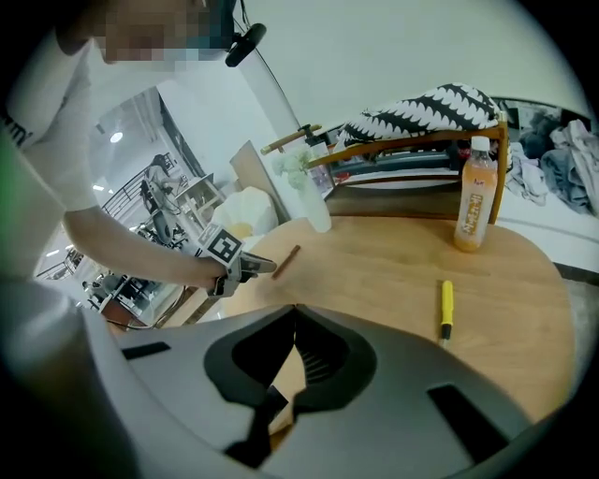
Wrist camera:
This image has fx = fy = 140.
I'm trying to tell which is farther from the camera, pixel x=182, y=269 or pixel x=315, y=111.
pixel x=315, y=111
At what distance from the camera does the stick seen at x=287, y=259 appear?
460 millimeters
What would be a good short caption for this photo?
Gripper at work over a wooden table
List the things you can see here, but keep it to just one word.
Table
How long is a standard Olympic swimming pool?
50 metres
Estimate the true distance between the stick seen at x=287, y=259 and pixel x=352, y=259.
206 millimeters
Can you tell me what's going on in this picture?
A person reaches over a round-edged wooden table with a gripper device near a thin brown stick, with a bottle, a vase and a yellow-handled tool also on the table.
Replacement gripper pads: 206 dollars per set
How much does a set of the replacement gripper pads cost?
A set costs 206 dollars.
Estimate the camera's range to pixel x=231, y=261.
276 millimeters
